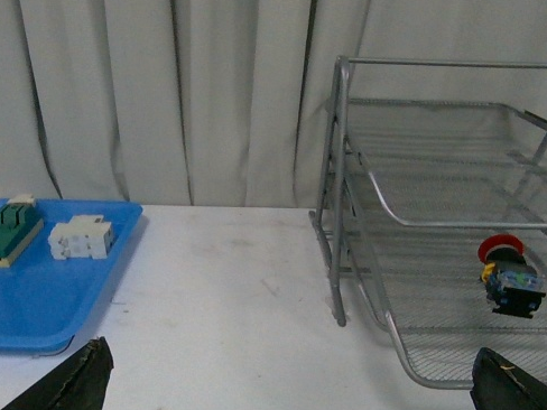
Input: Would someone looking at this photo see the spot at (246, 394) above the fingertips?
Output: no
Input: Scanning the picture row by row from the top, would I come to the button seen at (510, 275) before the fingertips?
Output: yes
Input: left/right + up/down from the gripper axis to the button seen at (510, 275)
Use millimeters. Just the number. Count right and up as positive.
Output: [212, -132]
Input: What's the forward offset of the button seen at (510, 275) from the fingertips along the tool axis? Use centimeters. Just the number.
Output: 23
